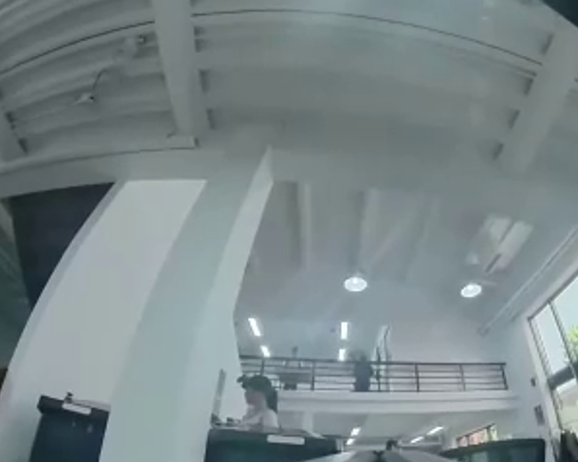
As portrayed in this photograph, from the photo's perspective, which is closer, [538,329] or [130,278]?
[130,278]

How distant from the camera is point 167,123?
185.8 centimetres

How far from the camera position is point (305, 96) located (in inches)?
65.18

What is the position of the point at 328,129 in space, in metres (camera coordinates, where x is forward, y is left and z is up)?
(1.753, -0.211, 0.605)

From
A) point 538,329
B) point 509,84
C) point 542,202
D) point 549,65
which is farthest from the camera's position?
point 538,329

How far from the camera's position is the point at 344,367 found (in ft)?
19.598

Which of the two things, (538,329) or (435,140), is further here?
(538,329)

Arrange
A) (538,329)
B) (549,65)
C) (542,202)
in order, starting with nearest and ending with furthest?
(549,65) < (542,202) < (538,329)

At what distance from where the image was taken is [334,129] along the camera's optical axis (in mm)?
1748

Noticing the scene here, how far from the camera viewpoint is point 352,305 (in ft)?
22.034

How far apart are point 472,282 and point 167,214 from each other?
608.4 centimetres

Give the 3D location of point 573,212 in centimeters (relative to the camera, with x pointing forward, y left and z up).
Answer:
(140.2, -185.9, 25.2)

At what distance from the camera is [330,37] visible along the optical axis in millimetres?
1418

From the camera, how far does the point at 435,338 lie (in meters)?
6.002

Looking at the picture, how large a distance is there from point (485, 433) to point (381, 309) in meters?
4.153

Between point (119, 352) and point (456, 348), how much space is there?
6.895 meters

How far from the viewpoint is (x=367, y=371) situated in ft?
18.889

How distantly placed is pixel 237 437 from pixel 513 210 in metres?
1.932

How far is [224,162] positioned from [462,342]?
687.2 cm

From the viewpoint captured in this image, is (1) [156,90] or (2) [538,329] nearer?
(1) [156,90]

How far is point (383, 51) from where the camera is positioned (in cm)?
139.7

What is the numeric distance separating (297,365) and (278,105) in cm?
583.1

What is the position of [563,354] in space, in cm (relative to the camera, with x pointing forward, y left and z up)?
(393.9, -567.8, -237.3)
